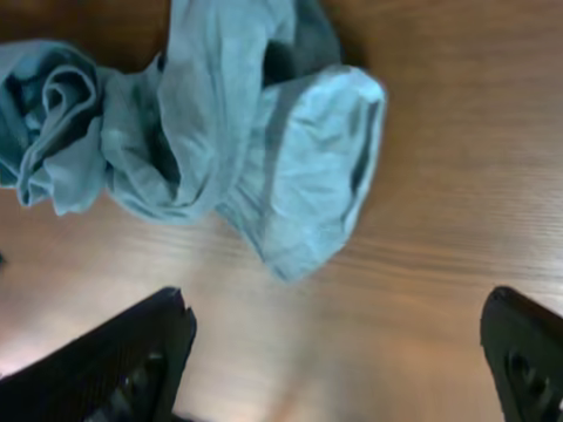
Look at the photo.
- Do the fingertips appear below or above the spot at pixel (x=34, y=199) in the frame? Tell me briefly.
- The fingertips appear below the spot at pixel (x=34, y=199) in the frame.
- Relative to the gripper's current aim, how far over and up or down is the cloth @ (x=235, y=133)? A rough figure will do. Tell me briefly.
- Correction is 6 cm left and 2 cm up.
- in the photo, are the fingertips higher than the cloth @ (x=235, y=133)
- No.
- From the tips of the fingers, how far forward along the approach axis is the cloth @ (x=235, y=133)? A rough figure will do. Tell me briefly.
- I'd say 14 cm.
